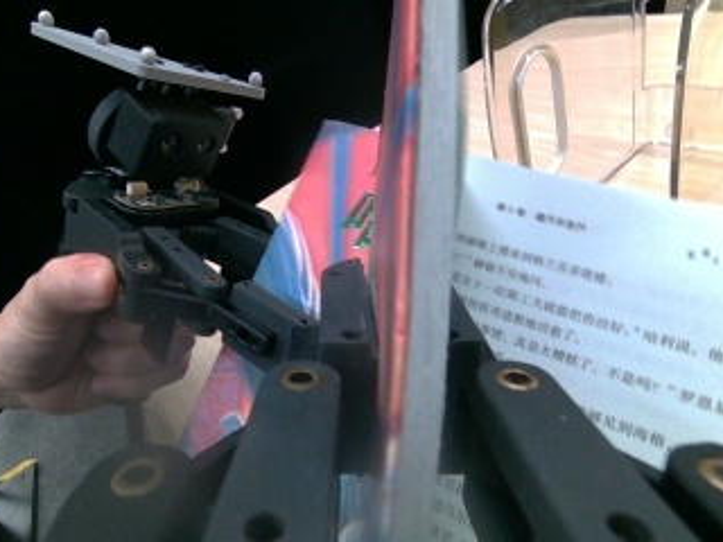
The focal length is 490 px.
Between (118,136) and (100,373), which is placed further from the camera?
(100,373)

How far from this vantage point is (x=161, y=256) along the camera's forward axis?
0.614 ft

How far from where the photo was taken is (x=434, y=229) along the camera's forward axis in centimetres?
6.4

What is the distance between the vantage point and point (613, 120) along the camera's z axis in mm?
391

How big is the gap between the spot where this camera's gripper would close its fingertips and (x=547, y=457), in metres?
0.06

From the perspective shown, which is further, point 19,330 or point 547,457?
point 19,330

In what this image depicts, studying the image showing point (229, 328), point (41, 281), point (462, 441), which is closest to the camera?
point (462, 441)

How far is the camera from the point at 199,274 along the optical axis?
0.577 feet

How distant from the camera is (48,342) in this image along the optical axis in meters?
0.23

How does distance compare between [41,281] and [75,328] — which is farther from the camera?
[75,328]

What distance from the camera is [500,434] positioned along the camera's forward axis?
6.5 centimetres

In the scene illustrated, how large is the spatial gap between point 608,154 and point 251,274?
279mm

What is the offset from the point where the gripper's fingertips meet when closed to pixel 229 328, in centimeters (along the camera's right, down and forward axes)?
(-4.9, 1.4, 5.7)

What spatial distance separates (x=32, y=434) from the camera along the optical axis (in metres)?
1.49

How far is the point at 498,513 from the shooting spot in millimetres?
70

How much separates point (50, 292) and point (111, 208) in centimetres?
4.4

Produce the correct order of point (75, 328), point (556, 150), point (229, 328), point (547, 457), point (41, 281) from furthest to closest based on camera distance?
1. point (556, 150)
2. point (75, 328)
3. point (41, 281)
4. point (229, 328)
5. point (547, 457)

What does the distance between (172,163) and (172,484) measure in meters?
0.21

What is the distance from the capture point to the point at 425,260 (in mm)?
64

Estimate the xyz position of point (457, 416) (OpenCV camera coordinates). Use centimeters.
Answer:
(1.5, 2.4, 8.0)

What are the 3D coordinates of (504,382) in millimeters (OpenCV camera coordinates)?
(22, 17, 75)

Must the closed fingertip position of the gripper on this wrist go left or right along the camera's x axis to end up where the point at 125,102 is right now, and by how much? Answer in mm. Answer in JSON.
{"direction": "left", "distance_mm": 109}

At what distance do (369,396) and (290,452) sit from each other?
0.089ft

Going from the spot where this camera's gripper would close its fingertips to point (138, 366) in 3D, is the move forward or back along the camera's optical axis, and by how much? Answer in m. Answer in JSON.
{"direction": "forward", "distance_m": 0.138}

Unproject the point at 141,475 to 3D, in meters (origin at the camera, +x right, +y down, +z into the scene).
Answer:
(-0.026, 0.024, 0.056)

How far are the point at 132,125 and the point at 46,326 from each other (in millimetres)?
102
